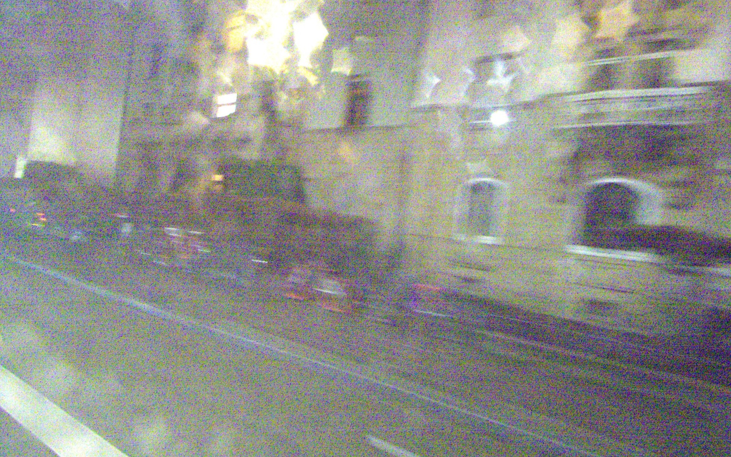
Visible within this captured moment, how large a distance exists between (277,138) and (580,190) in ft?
34.6

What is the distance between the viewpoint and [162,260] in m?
9.86

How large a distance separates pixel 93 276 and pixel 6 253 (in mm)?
3442

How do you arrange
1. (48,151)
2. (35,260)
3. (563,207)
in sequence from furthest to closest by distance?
(48,151) > (563,207) > (35,260)

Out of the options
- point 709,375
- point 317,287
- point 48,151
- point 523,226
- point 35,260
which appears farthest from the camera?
point 48,151

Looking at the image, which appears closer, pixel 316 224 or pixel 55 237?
pixel 316 224

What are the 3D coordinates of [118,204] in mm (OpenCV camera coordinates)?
(-8626, -802, 13571)

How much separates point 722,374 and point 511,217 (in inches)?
291

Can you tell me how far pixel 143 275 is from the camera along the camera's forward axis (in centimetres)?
845

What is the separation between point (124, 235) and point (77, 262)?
138 inches

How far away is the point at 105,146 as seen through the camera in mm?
28617

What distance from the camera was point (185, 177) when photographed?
19.5m

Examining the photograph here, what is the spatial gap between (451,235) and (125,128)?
863 inches

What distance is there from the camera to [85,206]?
511 inches

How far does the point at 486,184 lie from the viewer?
12647 mm

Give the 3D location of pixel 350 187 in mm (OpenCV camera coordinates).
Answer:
(-552, -1491, 14858)

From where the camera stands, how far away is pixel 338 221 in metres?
10.1

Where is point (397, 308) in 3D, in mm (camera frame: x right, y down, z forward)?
(566, 1375, 6875)

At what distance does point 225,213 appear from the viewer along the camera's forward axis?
30.8 feet

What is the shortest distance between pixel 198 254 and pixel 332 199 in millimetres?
6480

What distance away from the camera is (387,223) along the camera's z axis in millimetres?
13655

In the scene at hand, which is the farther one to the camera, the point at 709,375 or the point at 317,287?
the point at 317,287

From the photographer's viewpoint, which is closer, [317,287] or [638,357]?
[638,357]
